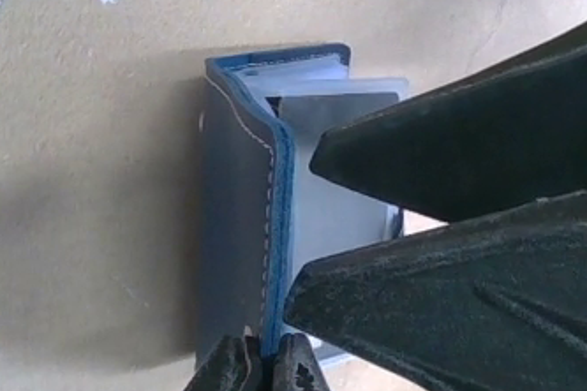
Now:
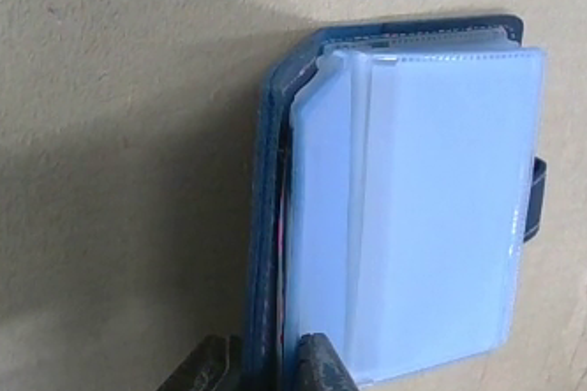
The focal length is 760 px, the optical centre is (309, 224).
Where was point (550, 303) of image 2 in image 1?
hidden
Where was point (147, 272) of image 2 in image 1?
out of view
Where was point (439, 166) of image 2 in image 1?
hidden
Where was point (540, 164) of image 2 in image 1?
hidden
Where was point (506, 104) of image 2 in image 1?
hidden
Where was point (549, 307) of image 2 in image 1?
hidden
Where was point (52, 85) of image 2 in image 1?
out of view
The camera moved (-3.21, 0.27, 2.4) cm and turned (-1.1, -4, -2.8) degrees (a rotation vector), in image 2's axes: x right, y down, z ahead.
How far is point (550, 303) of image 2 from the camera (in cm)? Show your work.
In image 1: hidden, so can't triangulate
Depth by eye ≈ 30.2 cm
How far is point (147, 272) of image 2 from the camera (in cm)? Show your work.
In image 1: out of view, so can't triangulate
Depth by eye ≈ 17.3 cm
